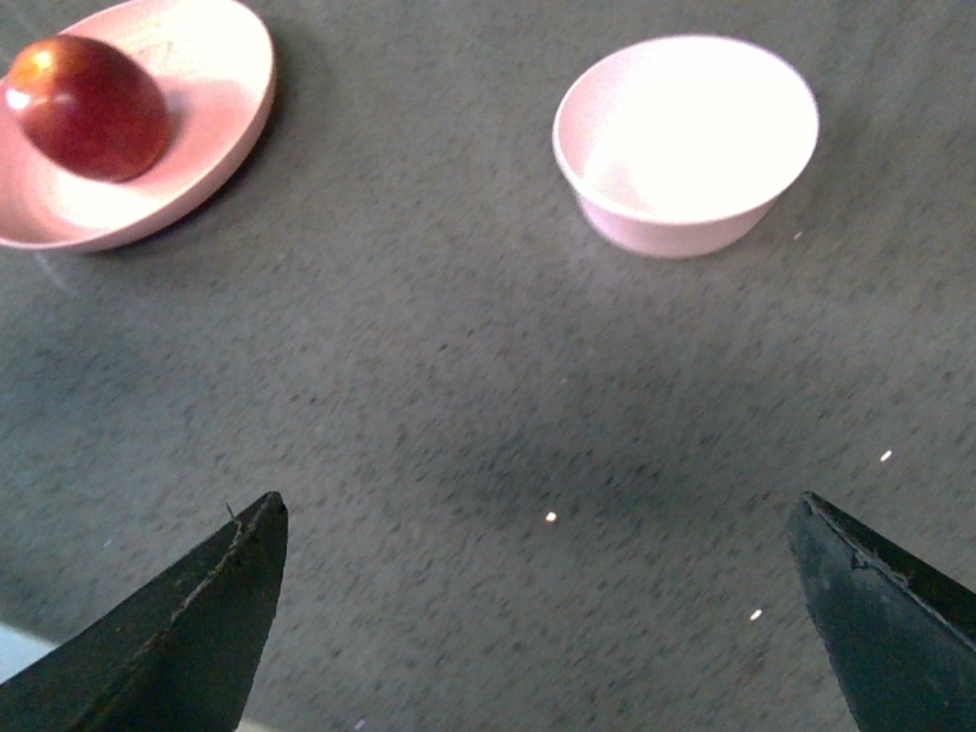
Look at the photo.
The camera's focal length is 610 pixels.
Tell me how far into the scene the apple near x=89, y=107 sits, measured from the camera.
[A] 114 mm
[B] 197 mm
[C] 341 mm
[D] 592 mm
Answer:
C
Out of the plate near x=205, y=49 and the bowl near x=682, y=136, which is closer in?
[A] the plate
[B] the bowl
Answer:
B
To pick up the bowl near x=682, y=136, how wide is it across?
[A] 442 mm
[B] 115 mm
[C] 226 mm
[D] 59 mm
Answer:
B
